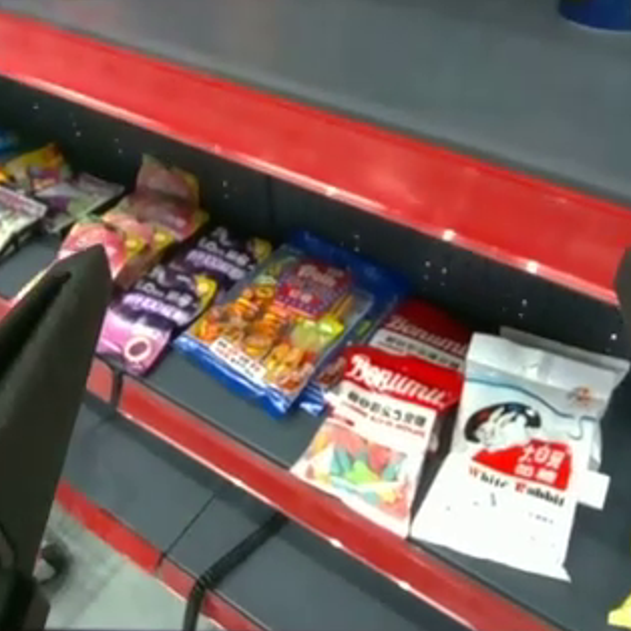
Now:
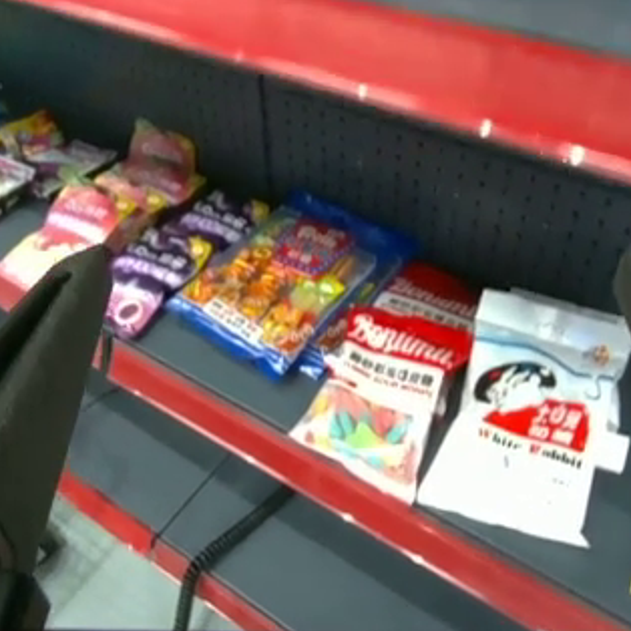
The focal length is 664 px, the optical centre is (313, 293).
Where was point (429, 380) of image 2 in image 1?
[422, 420]
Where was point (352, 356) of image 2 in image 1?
[350, 396]
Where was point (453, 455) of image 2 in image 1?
[444, 492]
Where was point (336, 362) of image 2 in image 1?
[335, 400]
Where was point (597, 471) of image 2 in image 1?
[579, 507]
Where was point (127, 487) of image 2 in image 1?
[134, 507]
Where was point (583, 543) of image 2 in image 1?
[565, 577]
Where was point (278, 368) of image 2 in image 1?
[280, 406]
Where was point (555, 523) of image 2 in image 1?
[539, 558]
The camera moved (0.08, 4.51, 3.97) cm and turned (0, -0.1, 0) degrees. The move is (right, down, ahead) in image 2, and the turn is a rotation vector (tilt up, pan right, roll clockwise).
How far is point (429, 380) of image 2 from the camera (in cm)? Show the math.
Match in image 1: (422, 420)
Lens distortion: small
Without the rotation = (422, 420) rotated by (0, 0.1, 0) degrees = (423, 420)
Shift in y = 420 − 380 = 40 px
Pixels from centre = 420 − 293 = 127 px
Depth = (focal length × move down − pixels from centre × move ahead) / shift = (664 × 4.51 − 127 × 3.97) / 40 = (2994.64 − 504.19) / 40 = 2490.45 / 40 = 62.3 cm
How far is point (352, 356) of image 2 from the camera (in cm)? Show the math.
Match in image 1: (350, 396)
Lens distortion: small
Without the rotation = (350, 396) rotated by (0, 0.1, 0) degrees = (351, 396)
Shift in y = 396 − 356 = 40 px
Pixels from centre = 396 − 293 = 103 px
Depth = (focal length × move down − pixels from centre × move ahead) / shift = (664 × 4.51 − 103 × 3.97) / 40 = (2994.64 − 408.91) / 40 = 2585.73 / 40 = 64.6 cm
